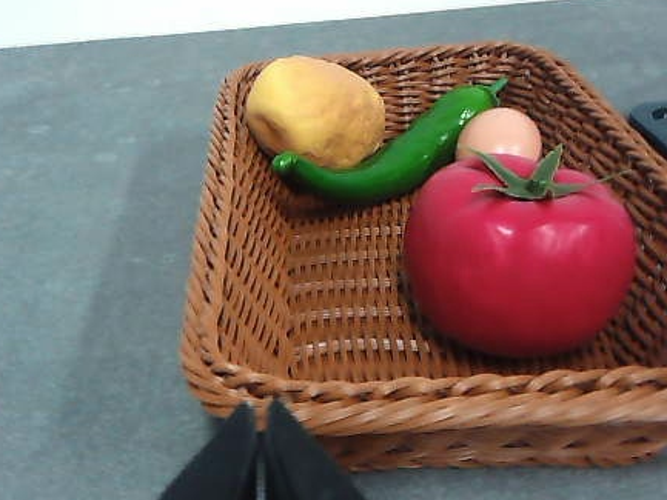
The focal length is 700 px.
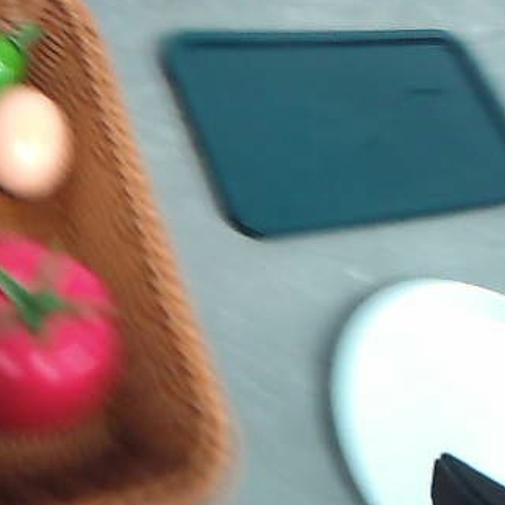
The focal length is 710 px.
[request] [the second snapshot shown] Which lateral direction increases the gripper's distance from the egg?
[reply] right
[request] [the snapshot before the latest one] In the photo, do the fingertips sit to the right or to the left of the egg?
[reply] left
